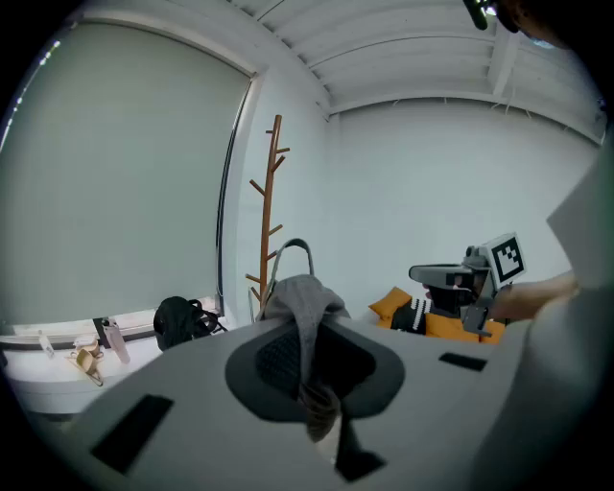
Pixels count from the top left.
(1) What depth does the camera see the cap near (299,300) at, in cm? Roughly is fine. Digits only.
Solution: 10
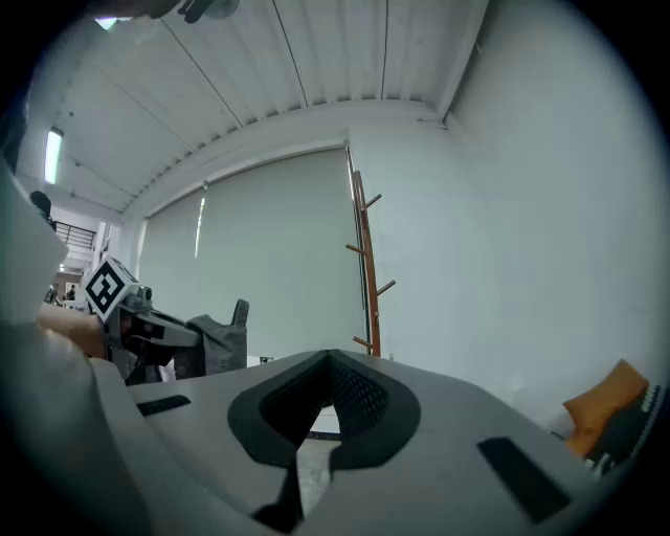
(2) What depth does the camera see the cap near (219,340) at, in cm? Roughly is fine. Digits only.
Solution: 19
